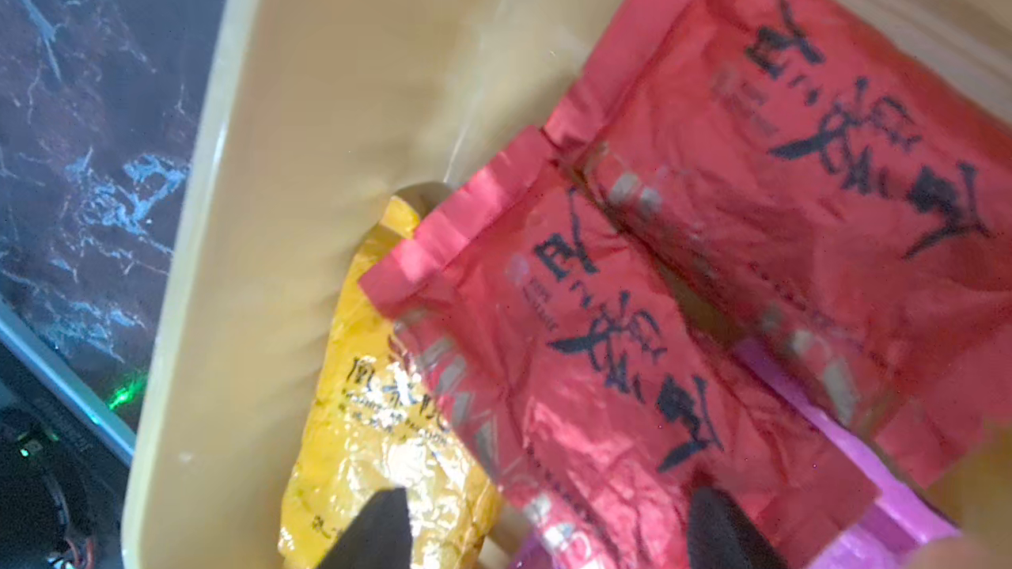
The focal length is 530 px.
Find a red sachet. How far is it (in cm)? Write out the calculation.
Position in the image: (604, 409)
Opposite edges: (506, 498), (691, 329)
Size in the image = √((691 − 506)² + (498 − 329)²) = 251 px
Physical size ≈ 4.9 cm
Depth = focal length × physical size / size in the image = 530 × 4.9 / 251 = 10.3 cm
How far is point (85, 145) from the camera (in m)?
0.203
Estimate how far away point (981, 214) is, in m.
0.085
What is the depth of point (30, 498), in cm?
23.0
